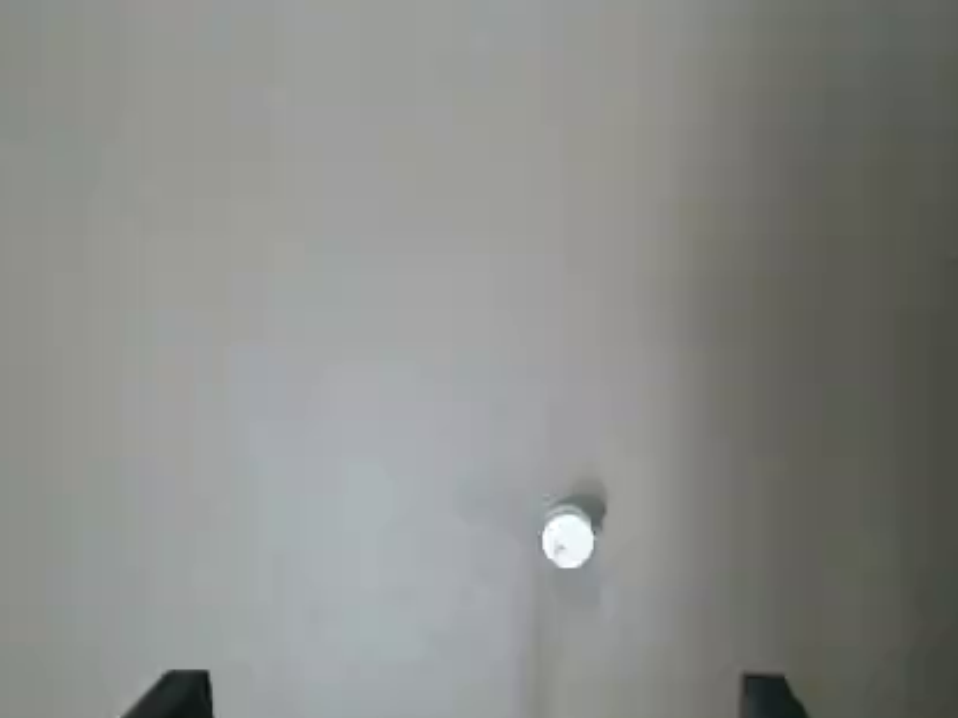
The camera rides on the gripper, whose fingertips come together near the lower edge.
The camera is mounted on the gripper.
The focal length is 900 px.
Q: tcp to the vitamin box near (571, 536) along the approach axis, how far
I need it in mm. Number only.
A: 414
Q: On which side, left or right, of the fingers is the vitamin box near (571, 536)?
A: right
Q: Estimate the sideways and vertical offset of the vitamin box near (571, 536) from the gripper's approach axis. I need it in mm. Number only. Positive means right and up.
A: [28, -93]
